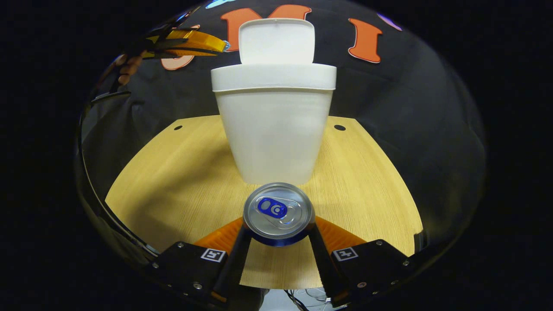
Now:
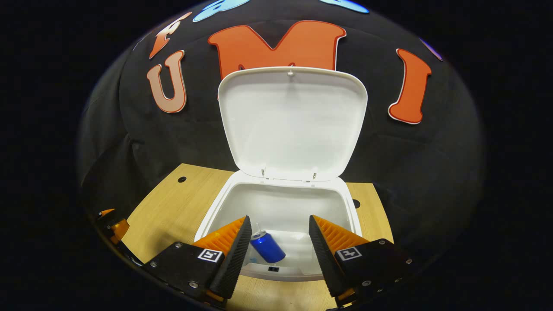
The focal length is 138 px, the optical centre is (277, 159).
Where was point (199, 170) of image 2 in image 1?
[194, 119]
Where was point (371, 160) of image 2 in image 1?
[344, 92]
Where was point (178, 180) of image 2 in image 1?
[174, 129]
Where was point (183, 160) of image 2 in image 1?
[179, 116]
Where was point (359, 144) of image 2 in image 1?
hidden
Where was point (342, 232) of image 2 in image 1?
on the gripper
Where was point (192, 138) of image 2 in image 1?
[192, 87]
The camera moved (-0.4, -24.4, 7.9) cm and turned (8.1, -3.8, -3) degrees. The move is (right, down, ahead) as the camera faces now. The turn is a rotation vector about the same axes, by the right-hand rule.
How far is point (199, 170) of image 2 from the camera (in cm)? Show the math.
In image 1: (194, 119)
Lens distortion: too large to triangulate
Depth by eye ≈ 64.0 cm
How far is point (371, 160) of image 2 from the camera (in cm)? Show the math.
In image 1: (344, 92)
Lens distortion: too large to triangulate
Depth by eye ≈ 41.8 cm
